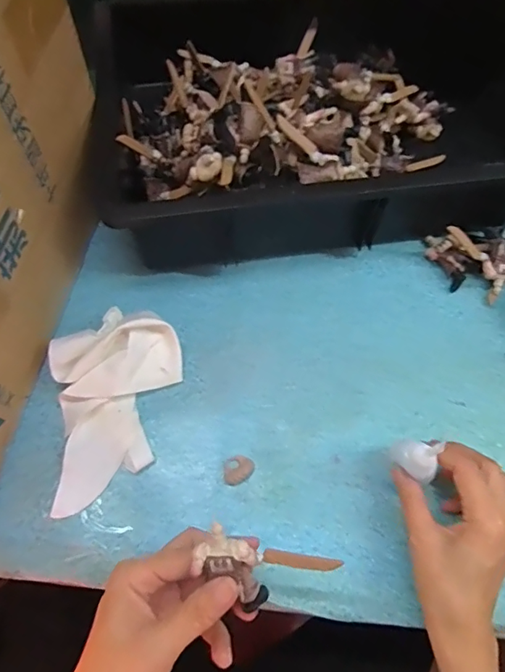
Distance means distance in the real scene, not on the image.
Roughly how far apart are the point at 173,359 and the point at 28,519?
0.531ft

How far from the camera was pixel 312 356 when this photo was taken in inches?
16.32

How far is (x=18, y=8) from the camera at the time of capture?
0.963ft

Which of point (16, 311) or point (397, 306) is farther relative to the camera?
point (397, 306)

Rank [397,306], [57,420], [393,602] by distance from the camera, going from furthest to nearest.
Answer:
[397,306] > [57,420] > [393,602]

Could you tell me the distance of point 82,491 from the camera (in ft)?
1.188

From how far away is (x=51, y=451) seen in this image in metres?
0.376

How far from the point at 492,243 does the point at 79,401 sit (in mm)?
385

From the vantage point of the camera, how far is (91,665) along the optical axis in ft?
0.824

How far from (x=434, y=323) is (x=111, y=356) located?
0.287 meters

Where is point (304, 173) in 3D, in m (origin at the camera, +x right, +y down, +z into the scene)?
(0.043, -0.136, 0.397)

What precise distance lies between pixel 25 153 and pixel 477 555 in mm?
394

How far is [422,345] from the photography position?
42.4 centimetres

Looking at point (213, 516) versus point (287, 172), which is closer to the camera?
point (213, 516)

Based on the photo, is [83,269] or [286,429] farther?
[83,269]

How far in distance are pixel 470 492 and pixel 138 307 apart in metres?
0.304

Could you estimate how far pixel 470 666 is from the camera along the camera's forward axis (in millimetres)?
284

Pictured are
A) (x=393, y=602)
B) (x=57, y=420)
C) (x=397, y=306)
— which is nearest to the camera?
(x=393, y=602)

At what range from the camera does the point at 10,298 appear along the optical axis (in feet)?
1.099

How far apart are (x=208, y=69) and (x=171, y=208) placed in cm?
25.2

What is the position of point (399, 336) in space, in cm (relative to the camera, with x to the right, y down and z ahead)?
(13.2, 0.1, 42.7)

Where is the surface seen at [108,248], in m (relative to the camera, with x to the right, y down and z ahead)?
(-0.141, -0.086, 0.465)

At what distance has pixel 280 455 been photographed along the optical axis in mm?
379
